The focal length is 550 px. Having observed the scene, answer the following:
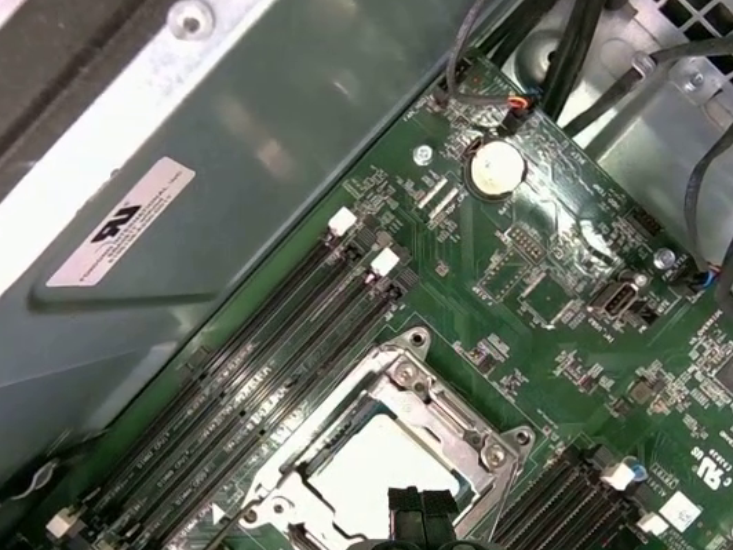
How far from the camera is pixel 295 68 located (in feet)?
0.358

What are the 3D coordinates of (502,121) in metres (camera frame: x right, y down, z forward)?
(0.052, -0.058, 0.208)

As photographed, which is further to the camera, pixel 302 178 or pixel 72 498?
pixel 72 498

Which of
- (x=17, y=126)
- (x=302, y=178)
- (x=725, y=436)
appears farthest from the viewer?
(x=725, y=436)

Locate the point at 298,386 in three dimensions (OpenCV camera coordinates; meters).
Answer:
(-0.026, 0.042, 0.206)

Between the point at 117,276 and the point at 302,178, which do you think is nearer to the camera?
the point at 117,276

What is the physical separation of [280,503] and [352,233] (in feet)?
0.343

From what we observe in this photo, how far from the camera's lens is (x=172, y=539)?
0.208 m

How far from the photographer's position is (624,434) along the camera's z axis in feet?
0.672

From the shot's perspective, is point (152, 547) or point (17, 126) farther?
point (152, 547)

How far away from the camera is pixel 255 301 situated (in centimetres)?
20.9

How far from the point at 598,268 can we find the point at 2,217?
195 mm

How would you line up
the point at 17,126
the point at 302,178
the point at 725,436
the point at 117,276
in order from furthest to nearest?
the point at 725,436, the point at 302,178, the point at 117,276, the point at 17,126

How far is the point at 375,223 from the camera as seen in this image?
0.209 meters

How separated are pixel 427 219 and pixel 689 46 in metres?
0.123

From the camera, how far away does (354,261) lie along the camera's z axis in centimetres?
20.0

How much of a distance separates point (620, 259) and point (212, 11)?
18.7 centimetres

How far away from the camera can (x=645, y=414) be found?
20.5 centimetres

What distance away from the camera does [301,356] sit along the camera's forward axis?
0.205m

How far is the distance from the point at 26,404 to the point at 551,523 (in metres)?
0.180

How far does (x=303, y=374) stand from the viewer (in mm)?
206

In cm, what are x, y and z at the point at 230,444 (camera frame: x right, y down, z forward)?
(-5.2, 6.5, 20.8)

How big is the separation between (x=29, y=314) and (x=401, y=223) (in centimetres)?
13.6
